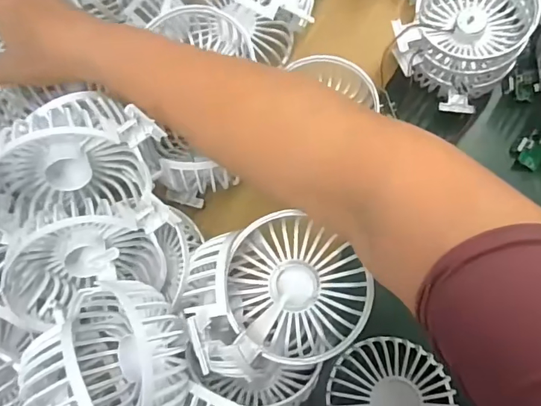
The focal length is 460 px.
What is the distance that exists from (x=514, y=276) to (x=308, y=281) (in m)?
0.144

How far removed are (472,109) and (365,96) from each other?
9.1 centimetres

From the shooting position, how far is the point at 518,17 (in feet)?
1.227

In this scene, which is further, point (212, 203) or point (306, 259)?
point (212, 203)

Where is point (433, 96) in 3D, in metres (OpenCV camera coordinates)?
(0.143, -0.094, 0.405)

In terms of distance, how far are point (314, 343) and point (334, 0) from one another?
30.6cm

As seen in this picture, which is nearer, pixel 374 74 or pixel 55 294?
pixel 55 294

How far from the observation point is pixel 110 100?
1.024 feet

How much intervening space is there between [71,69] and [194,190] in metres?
0.123

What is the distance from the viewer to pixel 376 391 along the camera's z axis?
0.305 metres

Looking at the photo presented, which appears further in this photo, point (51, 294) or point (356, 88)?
point (356, 88)

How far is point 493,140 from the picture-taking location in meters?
0.399

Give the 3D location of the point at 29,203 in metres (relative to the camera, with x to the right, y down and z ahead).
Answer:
(-0.149, 0.000, 0.287)

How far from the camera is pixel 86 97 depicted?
298mm

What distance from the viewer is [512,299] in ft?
0.565

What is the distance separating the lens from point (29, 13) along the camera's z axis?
29.5 centimetres

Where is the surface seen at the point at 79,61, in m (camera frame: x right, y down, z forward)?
(-0.119, -0.088, 0.288)

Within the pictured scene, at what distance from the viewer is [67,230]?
0.279 m

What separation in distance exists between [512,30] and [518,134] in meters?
0.086

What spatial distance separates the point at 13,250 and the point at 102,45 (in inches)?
5.23

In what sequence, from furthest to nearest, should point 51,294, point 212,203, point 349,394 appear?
1. point 212,203
2. point 349,394
3. point 51,294

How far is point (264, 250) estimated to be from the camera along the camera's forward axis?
304 millimetres

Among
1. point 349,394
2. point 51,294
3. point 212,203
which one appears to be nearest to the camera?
point 51,294
